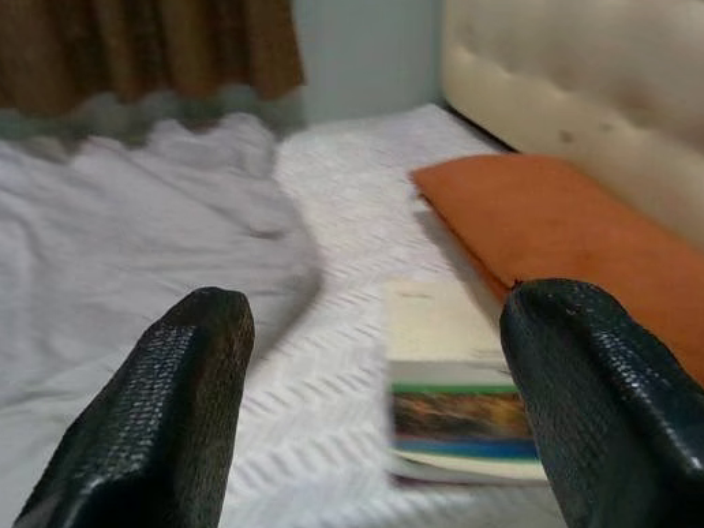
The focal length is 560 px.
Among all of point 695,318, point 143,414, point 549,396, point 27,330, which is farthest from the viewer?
point 27,330

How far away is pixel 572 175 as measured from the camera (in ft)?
2.474

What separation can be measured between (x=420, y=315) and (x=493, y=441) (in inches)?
7.32

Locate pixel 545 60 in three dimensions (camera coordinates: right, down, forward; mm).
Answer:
(304, -321, 869)

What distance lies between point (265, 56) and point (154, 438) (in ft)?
3.613

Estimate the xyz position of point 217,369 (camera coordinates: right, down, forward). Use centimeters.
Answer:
(-1.9, 1.5, 7.9)

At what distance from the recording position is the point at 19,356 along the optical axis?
0.611 m

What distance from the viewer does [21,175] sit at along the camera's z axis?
3.345ft

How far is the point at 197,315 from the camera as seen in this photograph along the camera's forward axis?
85mm

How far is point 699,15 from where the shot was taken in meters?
0.589

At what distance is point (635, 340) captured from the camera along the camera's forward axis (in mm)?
73

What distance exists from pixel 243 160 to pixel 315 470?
2.192 feet

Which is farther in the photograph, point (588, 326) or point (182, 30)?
point (182, 30)

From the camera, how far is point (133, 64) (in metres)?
1.050

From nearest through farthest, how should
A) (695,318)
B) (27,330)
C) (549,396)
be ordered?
(549,396) < (695,318) < (27,330)

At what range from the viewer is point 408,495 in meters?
0.489

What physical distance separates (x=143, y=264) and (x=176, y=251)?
0.163 feet

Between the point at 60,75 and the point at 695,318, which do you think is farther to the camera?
the point at 60,75

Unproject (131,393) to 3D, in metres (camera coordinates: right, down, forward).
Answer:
(-0.026, 0.016, 0.066)

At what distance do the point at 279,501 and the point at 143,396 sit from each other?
459 mm

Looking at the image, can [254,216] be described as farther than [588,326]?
Yes

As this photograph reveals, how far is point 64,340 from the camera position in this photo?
2.066 feet

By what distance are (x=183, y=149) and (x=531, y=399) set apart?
1080mm
